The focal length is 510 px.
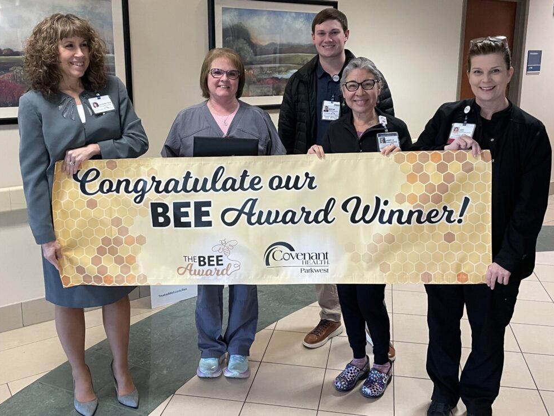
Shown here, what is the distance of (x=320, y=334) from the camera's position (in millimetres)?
2907

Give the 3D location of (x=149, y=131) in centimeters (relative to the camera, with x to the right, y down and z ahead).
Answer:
(-84, -50, 337)

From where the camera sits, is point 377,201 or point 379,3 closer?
point 377,201

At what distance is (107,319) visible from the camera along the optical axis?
7.42 ft

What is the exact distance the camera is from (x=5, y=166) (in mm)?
2906

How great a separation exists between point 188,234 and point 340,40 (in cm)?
128

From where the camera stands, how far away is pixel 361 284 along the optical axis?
7.04 feet

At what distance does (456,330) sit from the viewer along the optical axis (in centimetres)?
210

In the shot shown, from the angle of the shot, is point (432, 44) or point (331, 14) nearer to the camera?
point (331, 14)

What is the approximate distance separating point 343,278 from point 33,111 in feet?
4.42

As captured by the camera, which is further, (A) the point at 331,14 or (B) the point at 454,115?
(A) the point at 331,14

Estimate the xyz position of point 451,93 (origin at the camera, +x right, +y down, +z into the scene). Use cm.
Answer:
(176, -116, 518)

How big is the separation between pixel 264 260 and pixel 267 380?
2.70ft

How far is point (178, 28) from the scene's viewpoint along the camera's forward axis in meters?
3.34

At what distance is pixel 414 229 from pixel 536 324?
5.56 feet

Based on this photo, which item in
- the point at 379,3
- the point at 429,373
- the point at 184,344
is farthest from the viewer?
the point at 379,3

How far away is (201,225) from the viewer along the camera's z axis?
2.03 metres

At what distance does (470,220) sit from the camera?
1910 millimetres

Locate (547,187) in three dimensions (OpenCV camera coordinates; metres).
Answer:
(0.96, -0.07, 1.83)

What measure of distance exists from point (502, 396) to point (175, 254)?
5.43 feet

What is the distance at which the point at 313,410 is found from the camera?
7.54 ft

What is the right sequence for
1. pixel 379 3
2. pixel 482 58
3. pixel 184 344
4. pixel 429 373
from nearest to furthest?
pixel 482 58
pixel 429 373
pixel 184 344
pixel 379 3

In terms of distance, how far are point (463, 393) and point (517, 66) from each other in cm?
483
